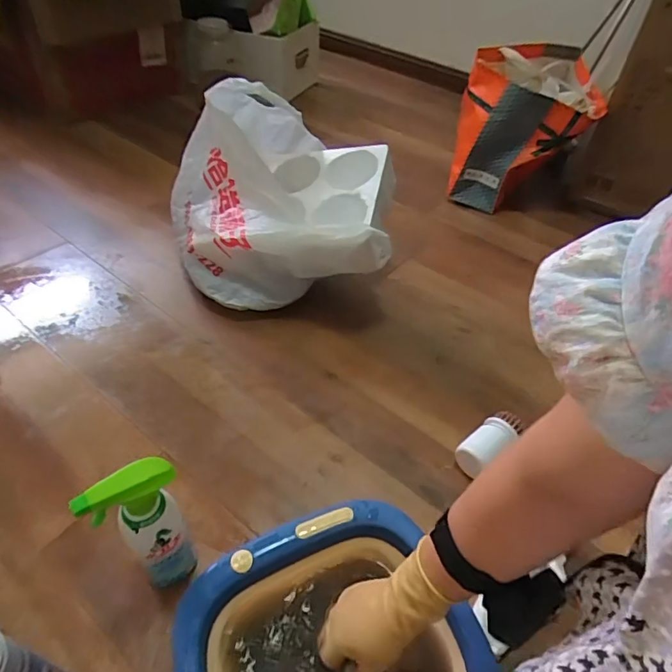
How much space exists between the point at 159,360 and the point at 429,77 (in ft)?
5.653

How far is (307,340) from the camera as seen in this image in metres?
0.921

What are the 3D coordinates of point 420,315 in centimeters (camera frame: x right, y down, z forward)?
(17.9, -4.3, 102.6)

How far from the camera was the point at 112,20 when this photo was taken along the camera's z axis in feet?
4.373

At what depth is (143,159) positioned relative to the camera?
53.60 inches

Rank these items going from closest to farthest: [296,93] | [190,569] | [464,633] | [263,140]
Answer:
[464,633] < [190,569] < [263,140] < [296,93]

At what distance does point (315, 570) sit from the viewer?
0.576 metres

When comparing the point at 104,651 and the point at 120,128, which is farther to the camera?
the point at 120,128

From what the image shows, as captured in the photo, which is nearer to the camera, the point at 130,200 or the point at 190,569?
the point at 190,569

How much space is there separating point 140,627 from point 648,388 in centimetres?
61.3

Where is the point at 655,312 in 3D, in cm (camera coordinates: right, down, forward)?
(13.1, -1.0, 19.8)

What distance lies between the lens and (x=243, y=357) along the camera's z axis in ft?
2.866

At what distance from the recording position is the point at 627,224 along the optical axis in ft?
0.745

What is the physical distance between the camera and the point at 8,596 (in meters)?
0.598

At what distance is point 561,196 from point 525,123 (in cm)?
28.0

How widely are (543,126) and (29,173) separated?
129.4 centimetres

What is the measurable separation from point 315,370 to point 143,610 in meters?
0.438

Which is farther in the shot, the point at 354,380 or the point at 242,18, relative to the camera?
the point at 242,18

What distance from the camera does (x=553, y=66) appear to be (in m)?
1.330

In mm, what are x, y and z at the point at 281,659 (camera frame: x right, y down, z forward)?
(-58, 344, 513)

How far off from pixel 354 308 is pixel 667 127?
2.959ft

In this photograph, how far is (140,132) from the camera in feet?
5.211

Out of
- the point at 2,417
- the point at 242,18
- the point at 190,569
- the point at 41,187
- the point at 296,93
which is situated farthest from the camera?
the point at 296,93
